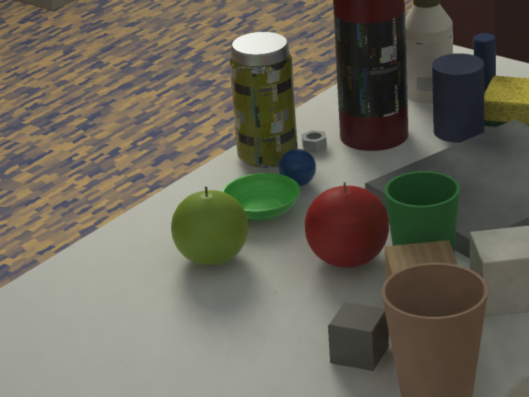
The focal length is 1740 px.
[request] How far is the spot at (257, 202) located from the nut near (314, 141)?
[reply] 0.13 m.
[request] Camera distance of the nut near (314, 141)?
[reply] 1.89 m.
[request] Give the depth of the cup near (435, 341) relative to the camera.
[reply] 1.41 m.
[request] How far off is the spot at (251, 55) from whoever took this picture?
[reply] 1.81 m.
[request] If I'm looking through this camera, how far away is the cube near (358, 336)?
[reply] 1.51 m.
